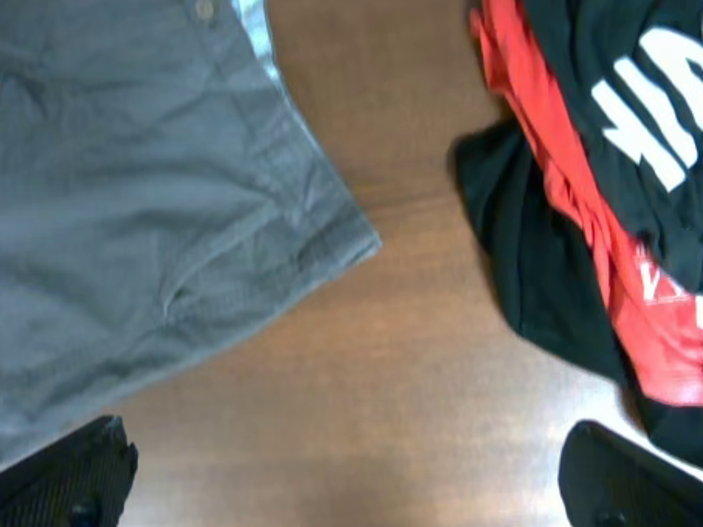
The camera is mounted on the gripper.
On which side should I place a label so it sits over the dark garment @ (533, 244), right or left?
Right.
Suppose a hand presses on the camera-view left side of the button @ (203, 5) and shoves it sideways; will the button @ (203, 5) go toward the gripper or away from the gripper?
Toward the gripper.
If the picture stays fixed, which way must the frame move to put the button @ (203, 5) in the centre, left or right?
Left.
